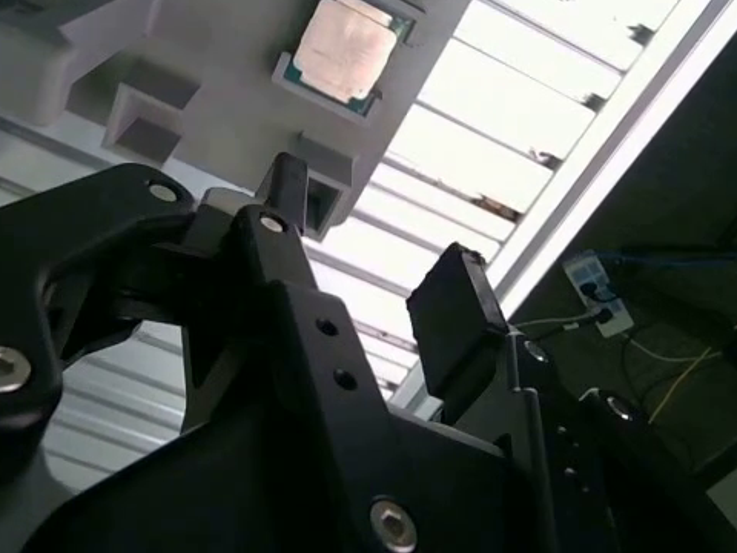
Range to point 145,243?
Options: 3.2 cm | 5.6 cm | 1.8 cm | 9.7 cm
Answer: 9.7 cm
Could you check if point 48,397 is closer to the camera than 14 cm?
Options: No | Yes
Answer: Yes
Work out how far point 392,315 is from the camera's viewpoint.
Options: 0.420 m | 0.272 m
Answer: 0.420 m
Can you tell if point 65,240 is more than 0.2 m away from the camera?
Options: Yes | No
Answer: No
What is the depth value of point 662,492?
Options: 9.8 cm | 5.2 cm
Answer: 9.8 cm
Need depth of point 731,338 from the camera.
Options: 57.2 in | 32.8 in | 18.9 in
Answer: 57.2 in
